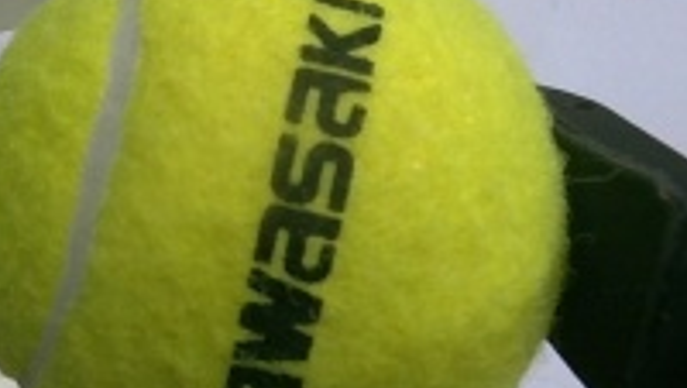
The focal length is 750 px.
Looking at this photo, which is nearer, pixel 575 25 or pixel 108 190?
pixel 108 190

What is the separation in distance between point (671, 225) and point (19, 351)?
2.72 inches

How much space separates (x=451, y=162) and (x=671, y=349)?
3.4cm

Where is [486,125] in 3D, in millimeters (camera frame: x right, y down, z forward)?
(13, -7, 78)

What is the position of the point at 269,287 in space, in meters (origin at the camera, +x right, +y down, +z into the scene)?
(-0.007, 0.009, 0.069)

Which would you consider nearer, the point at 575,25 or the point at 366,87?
the point at 366,87

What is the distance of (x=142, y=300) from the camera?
0.069 meters

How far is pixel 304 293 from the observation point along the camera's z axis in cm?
7.0

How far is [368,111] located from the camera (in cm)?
7.1

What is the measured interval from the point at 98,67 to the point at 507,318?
48mm

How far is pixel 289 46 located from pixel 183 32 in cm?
1.0

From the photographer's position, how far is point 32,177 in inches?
2.77

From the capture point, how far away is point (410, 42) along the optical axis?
0.075 meters

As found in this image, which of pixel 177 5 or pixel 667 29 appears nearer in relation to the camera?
pixel 177 5

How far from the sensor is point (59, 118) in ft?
0.228

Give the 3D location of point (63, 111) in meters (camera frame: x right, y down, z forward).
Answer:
(-0.027, -0.008, 0.070)

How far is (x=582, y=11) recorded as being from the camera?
299 millimetres

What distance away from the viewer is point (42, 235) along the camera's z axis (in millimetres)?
70

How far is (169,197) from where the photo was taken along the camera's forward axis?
67 mm

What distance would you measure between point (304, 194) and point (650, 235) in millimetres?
40
